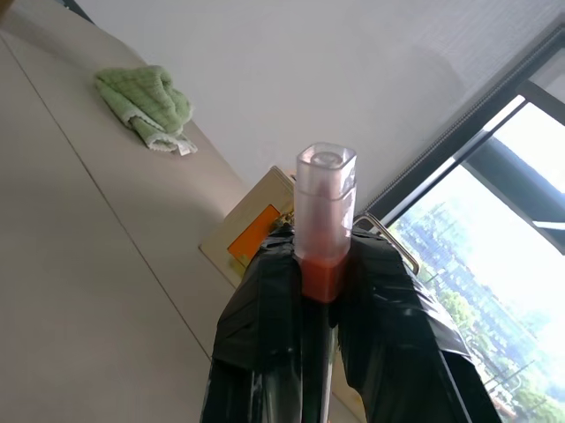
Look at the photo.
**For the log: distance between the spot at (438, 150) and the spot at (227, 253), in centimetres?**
They're about 63.0 cm apart.

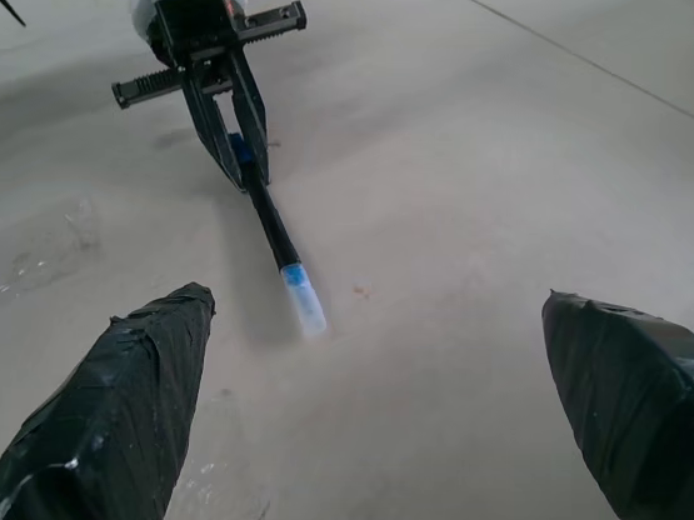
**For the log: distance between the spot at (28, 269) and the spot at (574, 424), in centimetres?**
They're about 25.2 cm apart.

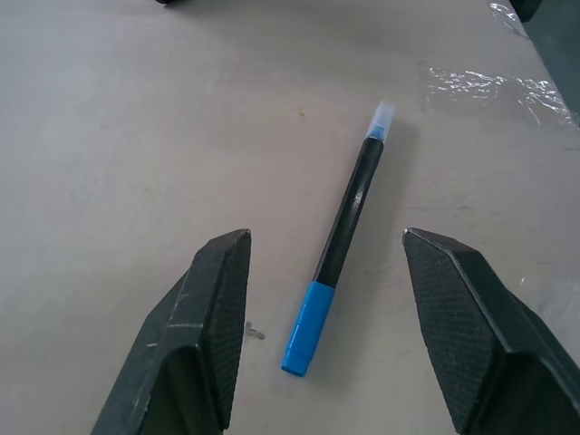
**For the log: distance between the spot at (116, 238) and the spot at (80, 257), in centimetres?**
They're about 1.5 cm apart.

